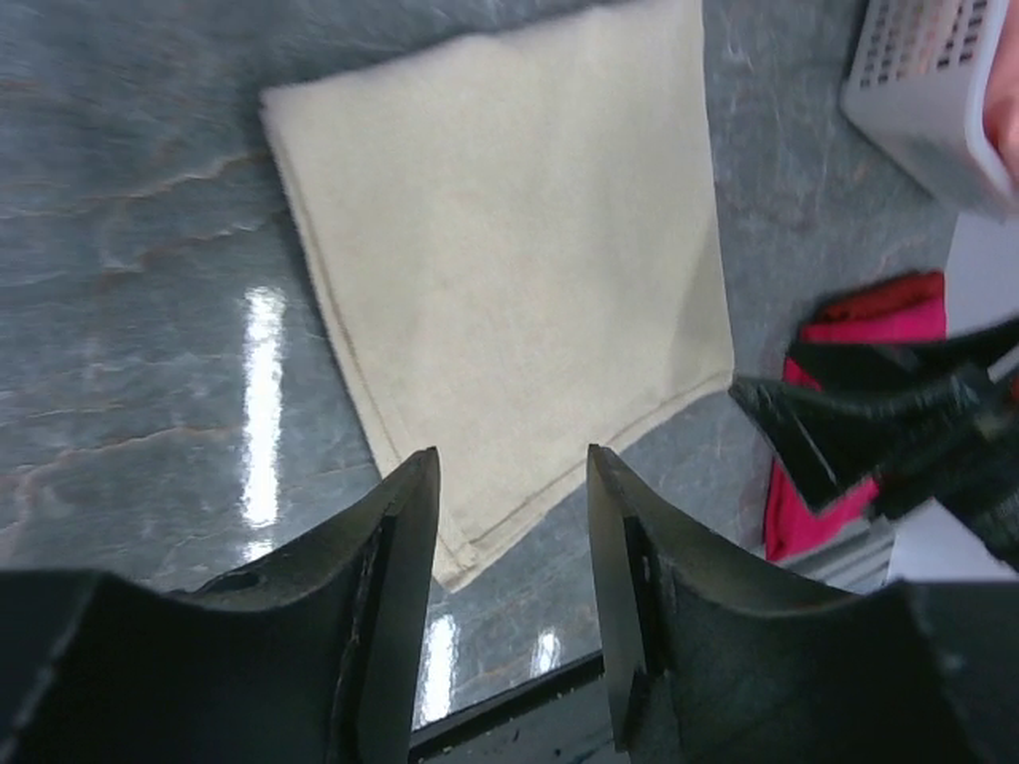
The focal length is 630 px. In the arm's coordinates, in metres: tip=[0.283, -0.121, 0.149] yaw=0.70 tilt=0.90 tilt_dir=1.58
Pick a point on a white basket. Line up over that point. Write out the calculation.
White basket: at (914, 91)
Where the gripper would land: (301, 370)
Error right in the picture: about 0.405 m
Error up in the picture: about 0.148 m
Picture right, in the arm's axes = (cos(yaw), sin(yaw)) = (cos(0.70), sin(0.70)) = (0.765, 0.644)
Picture up, in the arm's axes = (-sin(yaw), cos(yaw)) = (-0.644, 0.765)
Move = error right * picture right + error up * picture up = 0.405 * (0.765, 0.644) + 0.148 * (-0.644, 0.765) = (0.215, 0.374) m
Goal = tip + move = (0.283, -0.121) + (0.215, 0.374) = (0.498, 0.253) m
Length of the move = sqrt(0.215^2 + 0.374^2) = 0.431 m
Already lined up (within 0.02 m)? 0.431 >= 0.02, so no
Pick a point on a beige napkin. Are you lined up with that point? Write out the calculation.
Beige napkin: at (500, 194)
Where the gripper would land: (301, 370)
Error right in the picture: about 0.095 m
Error up in the picture: about 0.071 m
Picture right, in the arm's axes = (cos(yaw), sin(yaw)) = (cos(0.70), sin(0.70)) = (0.765, 0.644)
Picture up, in the arm's axes = (-sin(yaw), cos(yaw)) = (-0.644, 0.765)
Move = error right * picture right + error up * picture up = 0.095 * (0.765, 0.644) + 0.071 * (-0.644, 0.765) = (0.027, 0.115) m
Goal = tip + move = (0.283, -0.121) + (0.027, 0.115) = (0.310, -0.006) m
Length of the move = sqrt(0.027^2 + 0.115^2) = 0.118 m
Lined up (within 0.02 m)? 0.118 >= 0.02, so no
